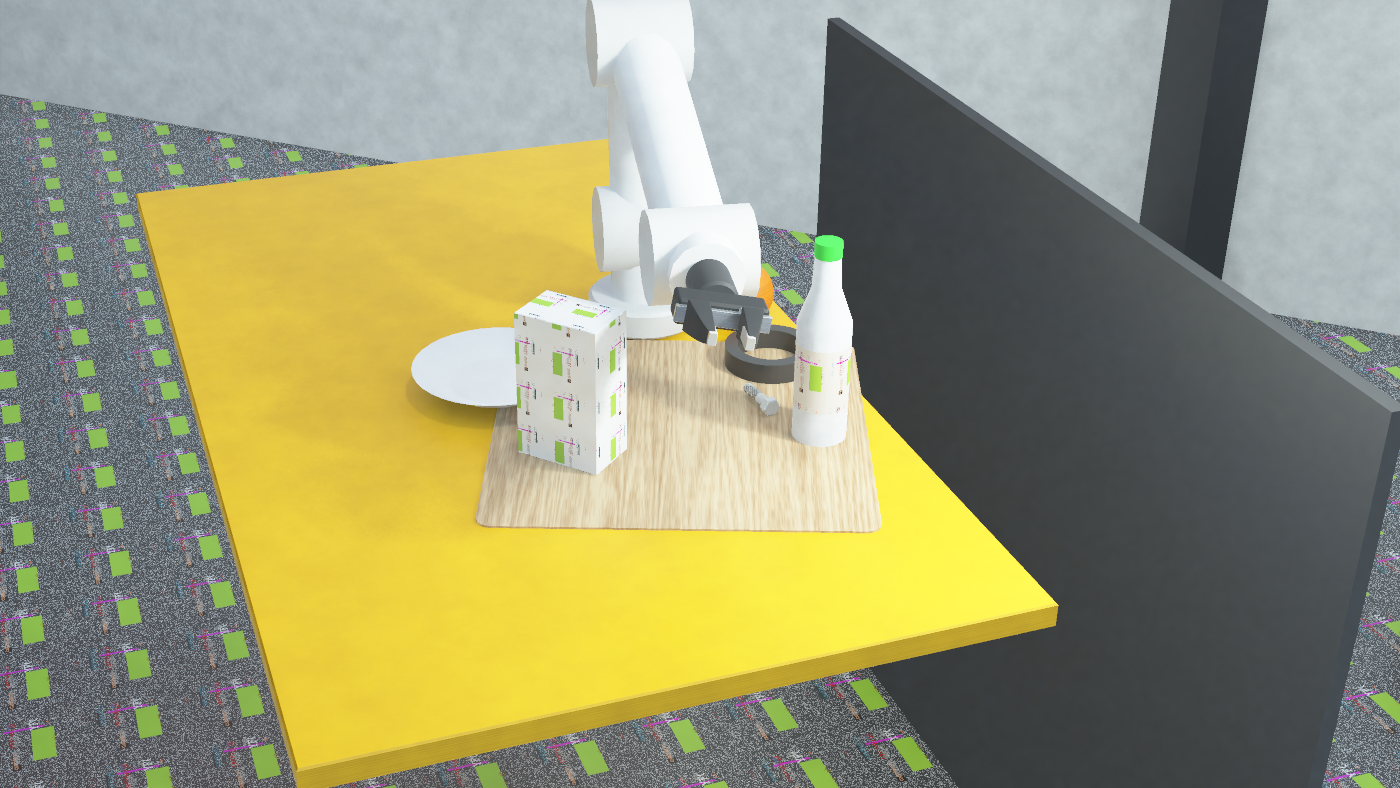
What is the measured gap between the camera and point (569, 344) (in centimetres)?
188.5

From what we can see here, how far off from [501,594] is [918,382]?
1.164 m

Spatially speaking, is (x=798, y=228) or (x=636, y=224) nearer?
(x=636, y=224)

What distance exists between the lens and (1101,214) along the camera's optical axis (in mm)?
2219

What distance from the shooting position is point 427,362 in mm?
2124

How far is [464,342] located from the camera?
2171 mm

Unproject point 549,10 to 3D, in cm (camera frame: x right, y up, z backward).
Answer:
(-38.8, 98.8, -474.4)

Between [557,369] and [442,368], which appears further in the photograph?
[442,368]

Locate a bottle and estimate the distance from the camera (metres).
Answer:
(823, 352), 1.949 metres

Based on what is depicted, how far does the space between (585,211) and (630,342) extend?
41.3 centimetres

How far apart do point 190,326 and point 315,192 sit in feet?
1.431

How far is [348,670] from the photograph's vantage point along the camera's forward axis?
1.646 meters

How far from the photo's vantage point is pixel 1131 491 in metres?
2.253

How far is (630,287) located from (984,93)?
238.6cm

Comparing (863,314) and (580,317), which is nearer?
(580,317)

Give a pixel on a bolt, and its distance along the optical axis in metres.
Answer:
(764, 401), 2.058 metres

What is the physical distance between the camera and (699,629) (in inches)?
67.28

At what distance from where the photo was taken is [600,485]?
1.926m

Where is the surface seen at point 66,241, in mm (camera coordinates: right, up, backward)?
(-1593, 383, -4628)
